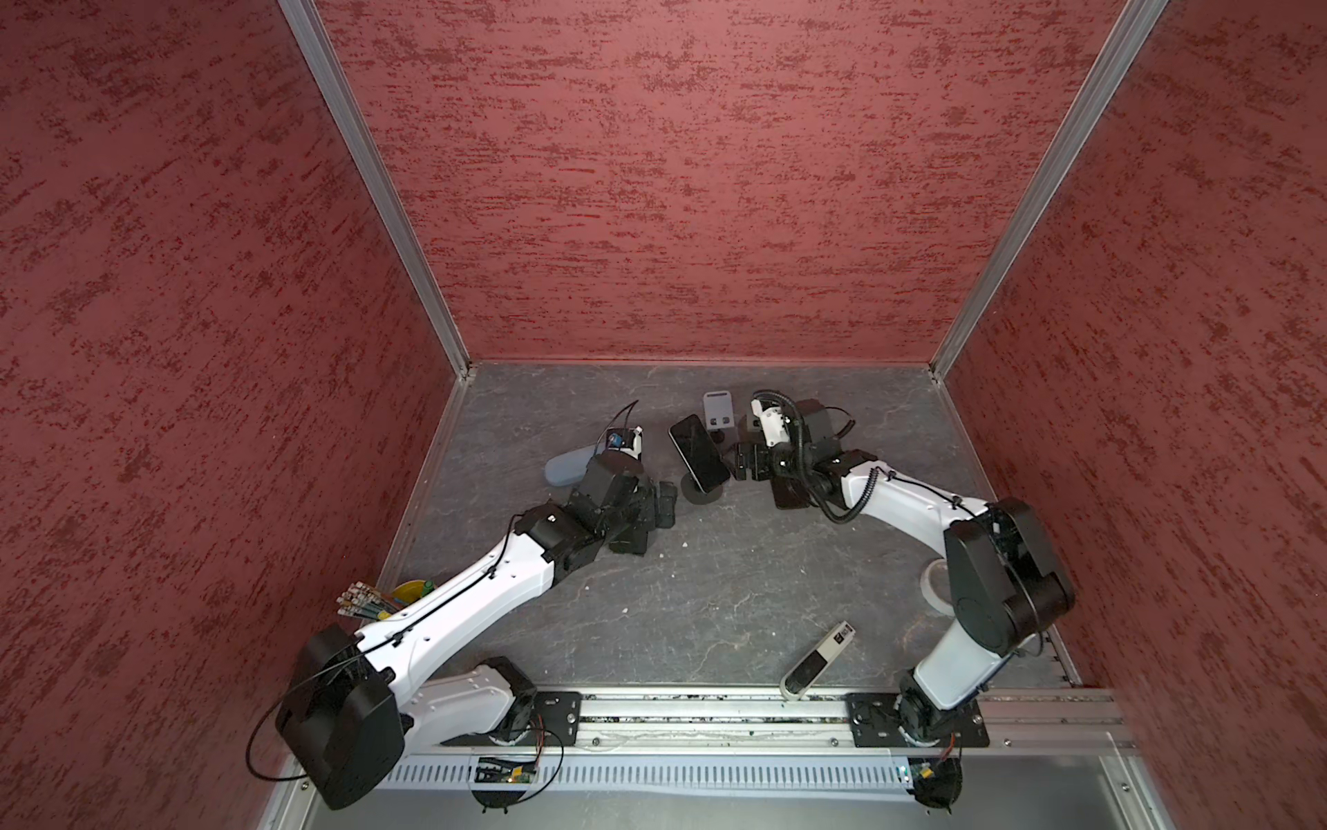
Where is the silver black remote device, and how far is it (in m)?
(797, 684), 0.741 m
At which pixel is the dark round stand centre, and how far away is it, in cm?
(693, 492), 98.0 cm
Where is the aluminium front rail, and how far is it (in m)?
(487, 722), 0.614 m
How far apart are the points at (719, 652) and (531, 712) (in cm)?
30.2
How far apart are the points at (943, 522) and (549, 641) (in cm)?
64.2
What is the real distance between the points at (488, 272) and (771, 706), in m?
0.98
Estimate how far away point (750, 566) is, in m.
0.92
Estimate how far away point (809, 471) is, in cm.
71.3
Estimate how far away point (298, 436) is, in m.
0.74
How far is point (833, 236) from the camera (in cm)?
99.2
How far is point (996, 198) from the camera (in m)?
0.94
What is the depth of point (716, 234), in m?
0.99
